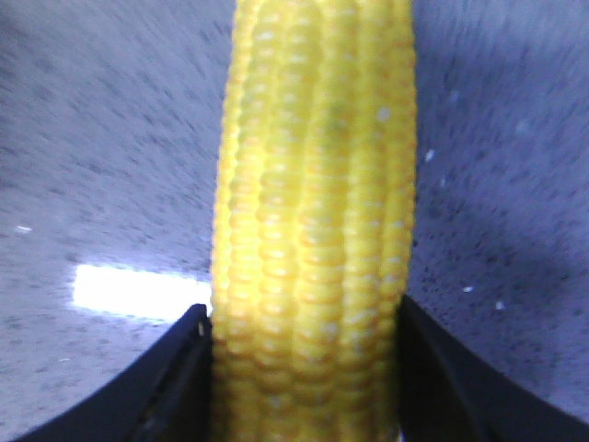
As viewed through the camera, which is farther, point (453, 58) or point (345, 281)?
point (453, 58)

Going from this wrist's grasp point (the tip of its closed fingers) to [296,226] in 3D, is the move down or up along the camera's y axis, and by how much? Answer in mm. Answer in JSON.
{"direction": "up", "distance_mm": 29}

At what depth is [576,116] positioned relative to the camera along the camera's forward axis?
186 millimetres

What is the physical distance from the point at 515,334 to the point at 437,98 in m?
0.103

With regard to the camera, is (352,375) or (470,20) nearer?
(352,375)

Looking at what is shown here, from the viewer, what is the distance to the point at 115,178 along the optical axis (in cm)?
19.8

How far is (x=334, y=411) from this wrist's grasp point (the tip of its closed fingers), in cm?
3.1

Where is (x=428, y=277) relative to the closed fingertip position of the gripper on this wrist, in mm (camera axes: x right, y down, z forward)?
(55, -4, 76)

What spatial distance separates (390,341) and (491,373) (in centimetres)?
2.3

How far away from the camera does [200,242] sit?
0.196 meters

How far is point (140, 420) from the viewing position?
0.216ft

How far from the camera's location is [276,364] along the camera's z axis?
0.282 feet

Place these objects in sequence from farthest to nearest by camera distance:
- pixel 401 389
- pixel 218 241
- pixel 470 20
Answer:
1. pixel 470 20
2. pixel 218 241
3. pixel 401 389

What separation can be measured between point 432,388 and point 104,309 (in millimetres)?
161

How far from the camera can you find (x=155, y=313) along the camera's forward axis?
0.197m

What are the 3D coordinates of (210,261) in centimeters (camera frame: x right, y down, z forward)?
(-3.5, 2.2, 19.6)

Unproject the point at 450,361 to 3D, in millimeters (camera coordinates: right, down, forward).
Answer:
(26, 25, 76)

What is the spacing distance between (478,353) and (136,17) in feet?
0.666

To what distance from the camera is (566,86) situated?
186 mm

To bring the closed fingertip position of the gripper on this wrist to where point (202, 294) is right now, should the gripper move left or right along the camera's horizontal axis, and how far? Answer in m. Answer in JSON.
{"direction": "left", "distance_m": 0.042}

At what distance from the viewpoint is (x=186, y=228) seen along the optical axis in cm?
19.6

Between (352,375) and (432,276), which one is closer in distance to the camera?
(352,375)

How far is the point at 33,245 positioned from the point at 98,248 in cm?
2.9

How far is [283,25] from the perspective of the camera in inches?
3.60

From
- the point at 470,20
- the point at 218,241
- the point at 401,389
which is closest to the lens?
the point at 401,389

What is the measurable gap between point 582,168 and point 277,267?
0.161 m

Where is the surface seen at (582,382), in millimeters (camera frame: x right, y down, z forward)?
(121, 71, 189)
